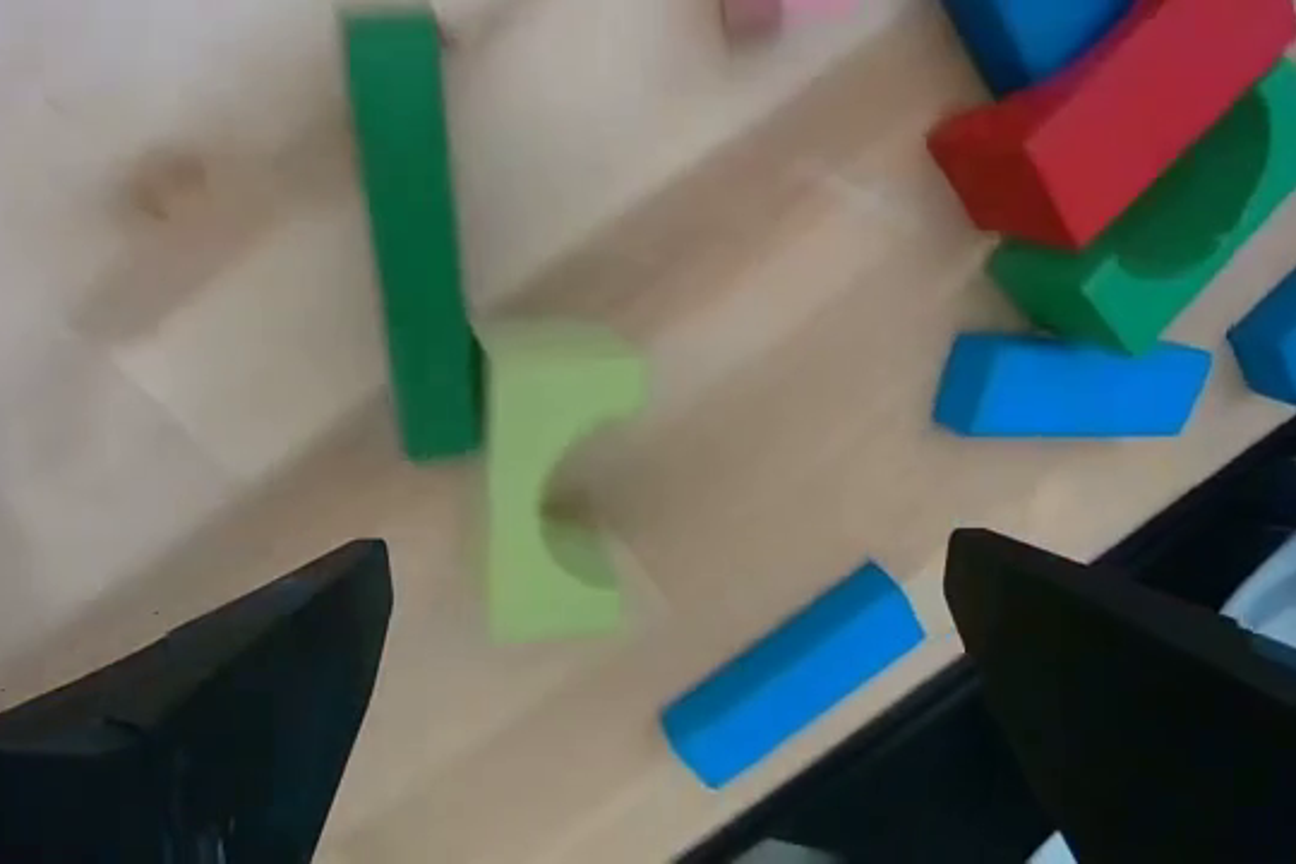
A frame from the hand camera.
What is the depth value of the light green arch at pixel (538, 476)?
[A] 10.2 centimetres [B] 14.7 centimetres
B
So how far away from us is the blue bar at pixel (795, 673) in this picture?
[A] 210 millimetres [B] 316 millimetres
A
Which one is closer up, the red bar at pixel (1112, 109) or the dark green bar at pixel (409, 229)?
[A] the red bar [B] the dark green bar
B
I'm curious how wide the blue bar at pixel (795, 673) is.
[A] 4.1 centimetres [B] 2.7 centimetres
B
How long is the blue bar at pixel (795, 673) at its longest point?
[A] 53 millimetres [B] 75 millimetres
B
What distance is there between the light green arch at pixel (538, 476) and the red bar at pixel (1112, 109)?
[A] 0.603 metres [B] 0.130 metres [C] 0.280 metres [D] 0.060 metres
B
